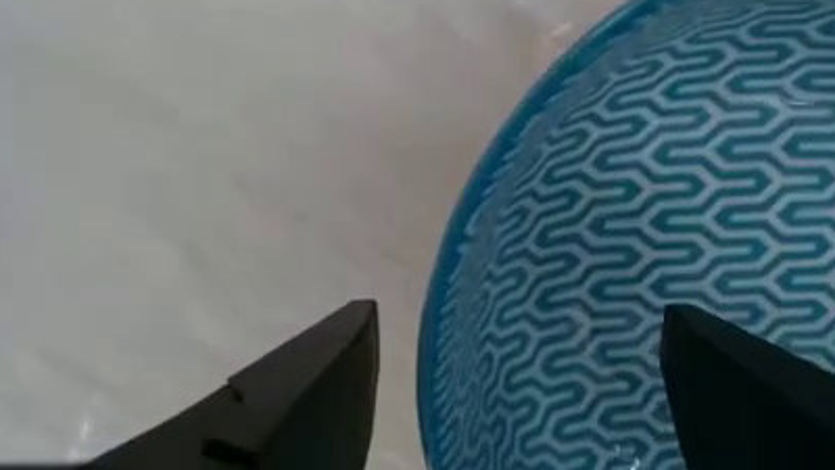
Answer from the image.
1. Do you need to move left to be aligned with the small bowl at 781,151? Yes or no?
no
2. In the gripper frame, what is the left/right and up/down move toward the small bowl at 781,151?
The gripper should go 4.7 cm to the right and 2.5 cm up.
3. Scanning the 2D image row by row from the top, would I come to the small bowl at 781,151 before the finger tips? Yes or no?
Yes.
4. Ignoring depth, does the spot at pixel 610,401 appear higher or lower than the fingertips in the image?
The spot at pixel 610,401 is lower in the image.
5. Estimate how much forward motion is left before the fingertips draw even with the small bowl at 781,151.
1.6 cm in the pointing direction.
